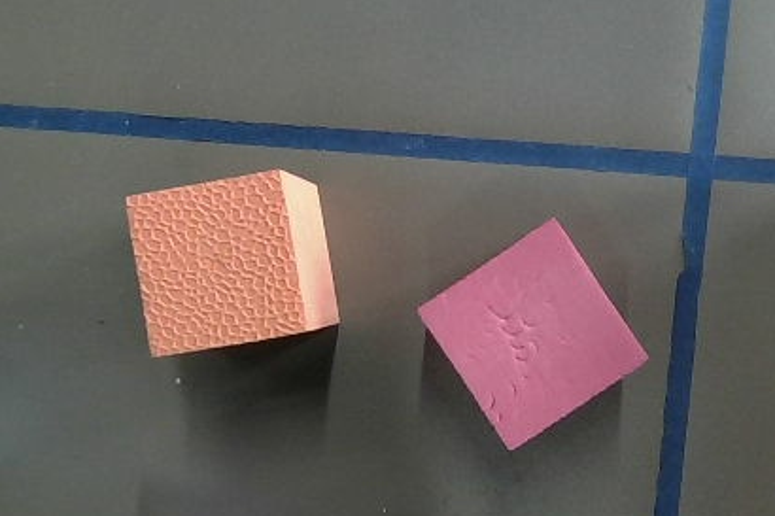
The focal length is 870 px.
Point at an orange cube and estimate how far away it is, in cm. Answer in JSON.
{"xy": [235, 271], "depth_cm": 31.8}
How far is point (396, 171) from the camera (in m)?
0.371
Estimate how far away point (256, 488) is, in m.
0.382
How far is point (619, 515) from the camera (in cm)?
36.9
